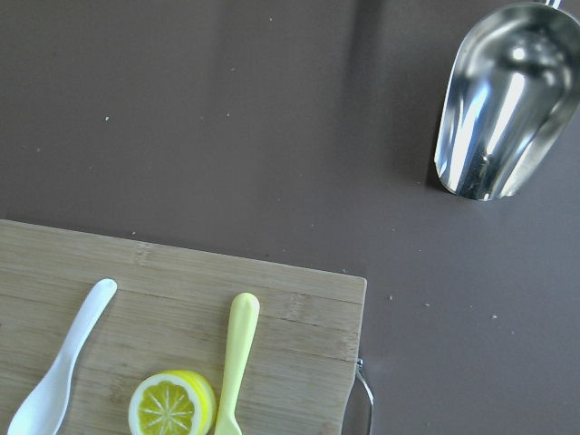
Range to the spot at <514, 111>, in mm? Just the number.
322
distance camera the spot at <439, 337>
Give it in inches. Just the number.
13.0
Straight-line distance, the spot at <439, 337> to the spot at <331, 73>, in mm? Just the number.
238
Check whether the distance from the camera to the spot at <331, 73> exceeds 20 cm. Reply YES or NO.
YES.
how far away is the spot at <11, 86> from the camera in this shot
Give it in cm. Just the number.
39.8
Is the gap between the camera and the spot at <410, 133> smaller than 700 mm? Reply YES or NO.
YES.
